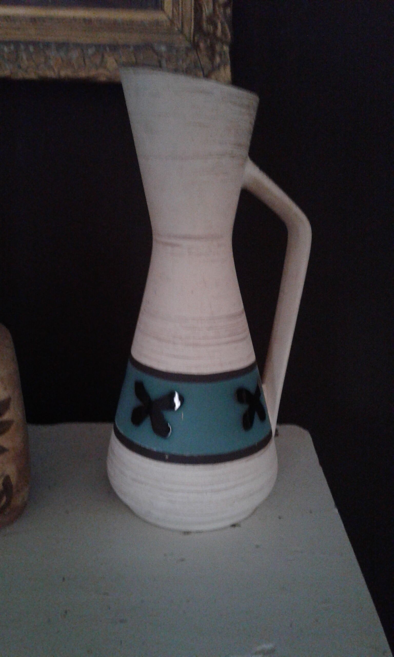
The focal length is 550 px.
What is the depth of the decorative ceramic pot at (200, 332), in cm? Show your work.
Opposite edges: (217, 82), (202, 530)
Actual size ≈ 32.4 cm
Apparent size = √((217 − 202)² + (530 − 82)²) = 448 px
Depth = focal length × actual size / apparent size = 550 × 32.4 / 448 = 39.8 cm
